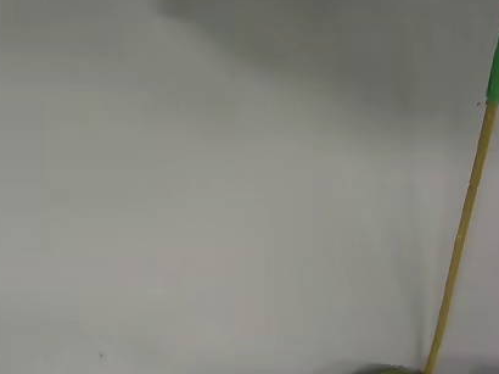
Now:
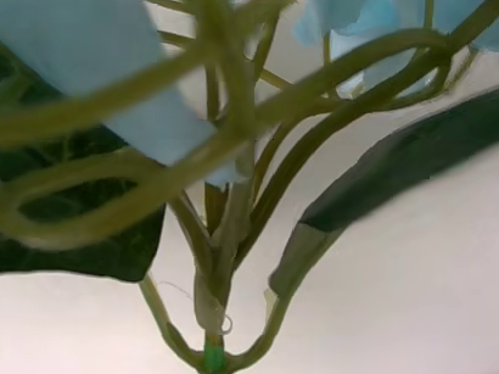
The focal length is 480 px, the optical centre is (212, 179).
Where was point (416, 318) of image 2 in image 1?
[360, 155]
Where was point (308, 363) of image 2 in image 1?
[162, 184]
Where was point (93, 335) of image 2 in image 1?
out of view
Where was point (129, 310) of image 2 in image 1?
out of view
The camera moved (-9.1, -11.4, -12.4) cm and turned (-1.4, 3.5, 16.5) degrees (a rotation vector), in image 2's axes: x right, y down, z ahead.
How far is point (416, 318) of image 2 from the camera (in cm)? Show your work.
In image 1: (360, 155)
Lens distortion: small
Corrected for the turn = (360, 155) rotated by (1.4, -3.5, -16.5) degrees = (315, 107)
Parallax in y = 107 - 318 = -211 px
Pixels from centre = 107 - 179 = -72 px
Depth = (focal length * move down - pixels from centre * move ahead) / parallax = (480 * (-11.4) - (-72) * (-12.4)) / (-211) = (-5472 - 892.8) / (-211) = -6364.8 / (-211) = 30.2 cm
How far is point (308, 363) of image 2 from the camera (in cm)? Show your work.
In image 1: (162, 184)
Lens distortion: small
Corrected for the turn = (162, 184) rotated by (1.4, -3.5, -16.5) degrees = (134, 191)
Parallax in x = 134 - 308 = -174 px
Pixels from centre = 134 - 212 = -78 px
Depth = (focal length * move right - pixels from centre * move ahead) / parallax = (480 * (-9.1) - (-78) * (-12.4)) / (-174) = (-4368 - 967.2) / (-174) = -5335.2 / (-174) = 30.7 cm
